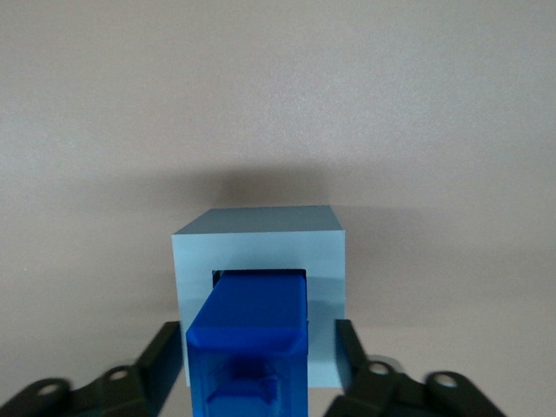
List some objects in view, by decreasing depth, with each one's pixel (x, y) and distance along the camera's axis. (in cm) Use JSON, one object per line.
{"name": "light blue box", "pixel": [311, 239], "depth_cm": 17.0}
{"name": "blue plastic block", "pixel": [247, 345], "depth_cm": 12.1}

